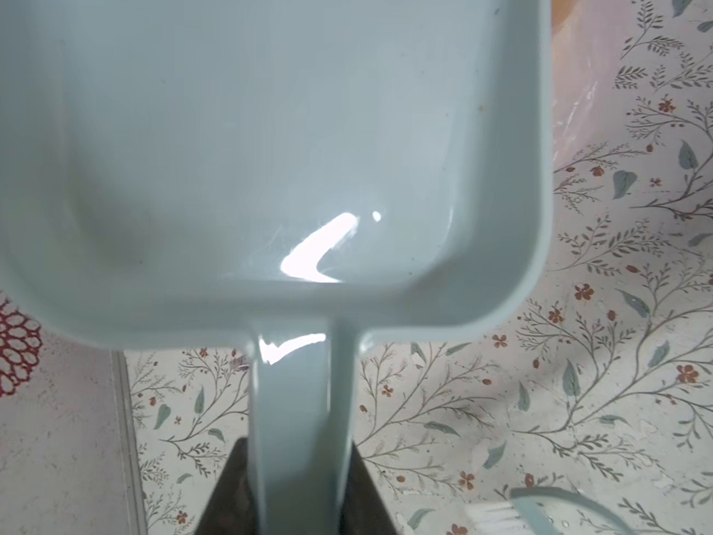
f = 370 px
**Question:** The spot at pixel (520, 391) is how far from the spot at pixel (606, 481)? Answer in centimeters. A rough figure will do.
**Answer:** 9 cm

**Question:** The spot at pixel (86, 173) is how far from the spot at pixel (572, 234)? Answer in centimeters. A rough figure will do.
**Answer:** 47 cm

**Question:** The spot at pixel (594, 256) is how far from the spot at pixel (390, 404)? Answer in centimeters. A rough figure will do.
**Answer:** 26 cm

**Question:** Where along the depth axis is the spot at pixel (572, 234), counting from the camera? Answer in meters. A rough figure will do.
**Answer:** 0.44 m

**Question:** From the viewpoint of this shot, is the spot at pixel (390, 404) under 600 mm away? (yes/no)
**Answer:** yes

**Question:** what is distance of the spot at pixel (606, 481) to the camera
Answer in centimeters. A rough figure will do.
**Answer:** 38 cm

